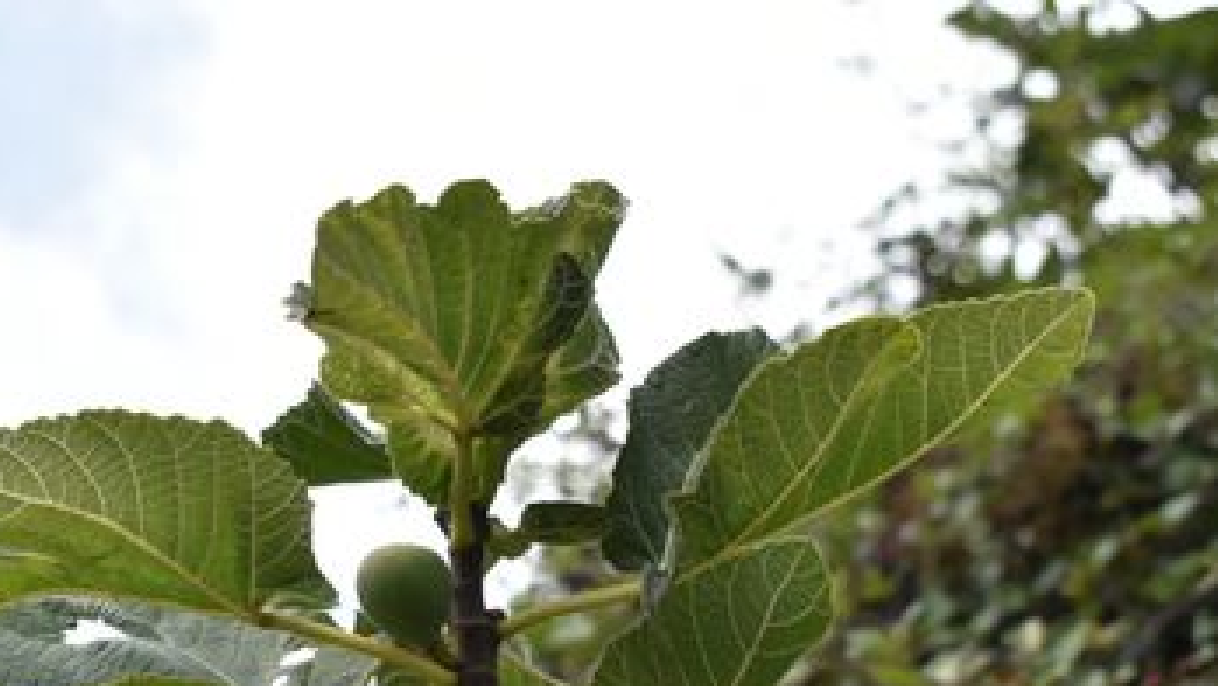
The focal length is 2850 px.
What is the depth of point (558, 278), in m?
0.762
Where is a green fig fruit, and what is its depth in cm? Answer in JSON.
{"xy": [407, 593], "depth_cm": 77.9}
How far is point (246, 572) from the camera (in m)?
0.799
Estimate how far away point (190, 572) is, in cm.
79.5
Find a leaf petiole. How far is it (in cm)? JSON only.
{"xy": [358, 645], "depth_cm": 79.7}
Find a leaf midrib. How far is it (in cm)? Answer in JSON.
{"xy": [901, 463], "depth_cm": 79.7}
